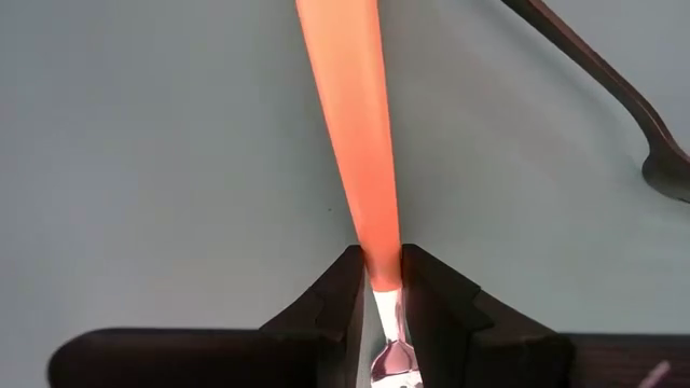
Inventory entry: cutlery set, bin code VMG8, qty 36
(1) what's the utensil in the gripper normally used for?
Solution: It's normally used for eating or serving food.
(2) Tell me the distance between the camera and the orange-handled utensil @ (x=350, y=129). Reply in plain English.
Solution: I'd say 3.0 inches.
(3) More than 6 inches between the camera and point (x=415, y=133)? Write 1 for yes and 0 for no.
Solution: 0
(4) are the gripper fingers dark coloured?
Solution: Yes, they look black.
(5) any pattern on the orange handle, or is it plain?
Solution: plain, solid colour
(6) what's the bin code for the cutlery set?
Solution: VMG8
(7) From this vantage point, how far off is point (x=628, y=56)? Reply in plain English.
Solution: Close to 3.9 inches.
